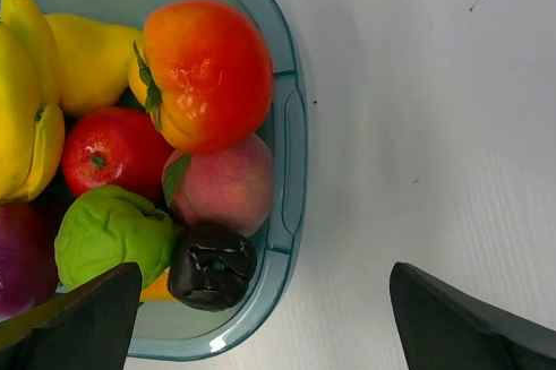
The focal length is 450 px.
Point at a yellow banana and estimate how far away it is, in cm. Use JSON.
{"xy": [20, 14], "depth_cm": 22.8}
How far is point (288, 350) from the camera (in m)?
0.345
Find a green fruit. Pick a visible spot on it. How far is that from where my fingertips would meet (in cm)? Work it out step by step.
Where the fingertips would meet: pixel (263, 274), depth ≈ 14.9 cm
Green fruit: pixel (111, 227), depth ≈ 24.1 cm
Ahead = object depth − fingertip depth = 24.1 − 14.9 = 9.2 cm
Right of the fingertips ≈ -8.4 cm
Down from the fingertips ≈ -1.3 cm
Straight-line distance = √(ahead² + right² + down²) = √(9.2² + (-8.4)² + (-1.3)²) = 12.5 cm
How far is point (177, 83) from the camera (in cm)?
21.0
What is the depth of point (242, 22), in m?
0.219
